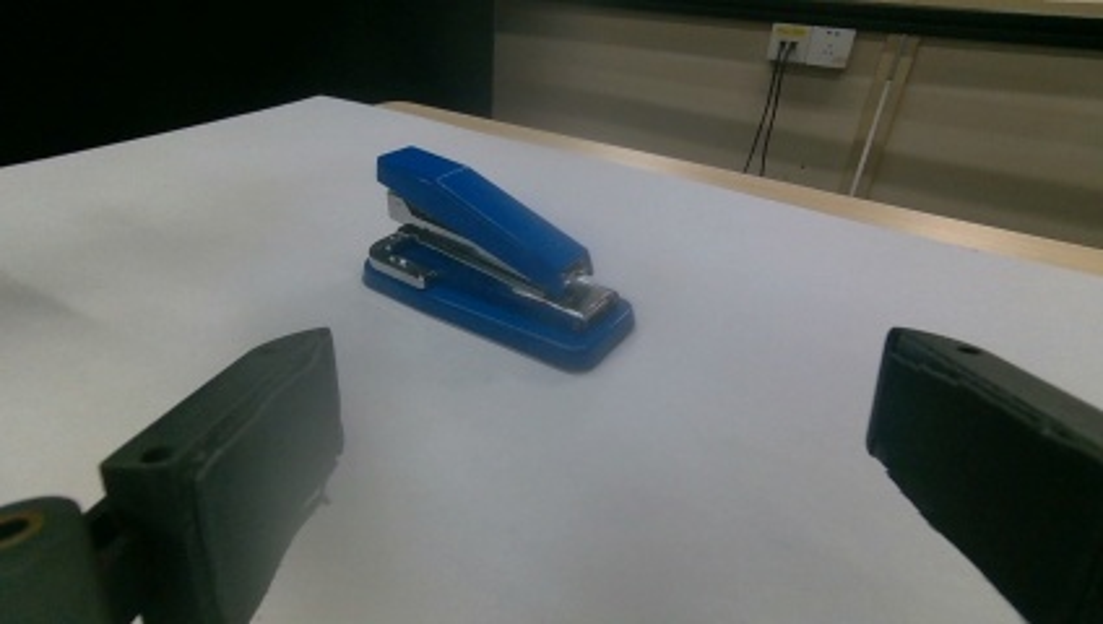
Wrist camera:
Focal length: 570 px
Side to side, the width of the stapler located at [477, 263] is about 5.9 centimeters.
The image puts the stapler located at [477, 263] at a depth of 25.4 centimeters.
